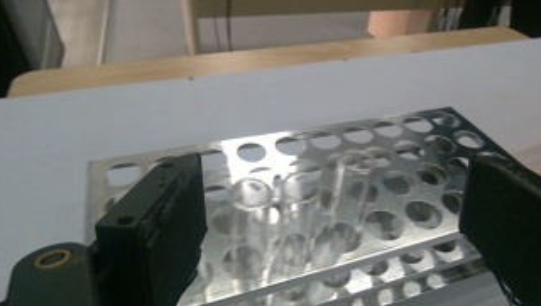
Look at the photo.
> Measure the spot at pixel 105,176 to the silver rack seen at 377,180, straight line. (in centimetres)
14.5
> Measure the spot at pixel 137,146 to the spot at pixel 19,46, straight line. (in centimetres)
125.5
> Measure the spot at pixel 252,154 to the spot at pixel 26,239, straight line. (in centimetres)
16.9
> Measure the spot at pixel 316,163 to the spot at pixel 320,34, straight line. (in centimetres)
214.5
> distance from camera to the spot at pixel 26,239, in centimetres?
25.6
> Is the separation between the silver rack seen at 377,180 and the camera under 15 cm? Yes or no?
No
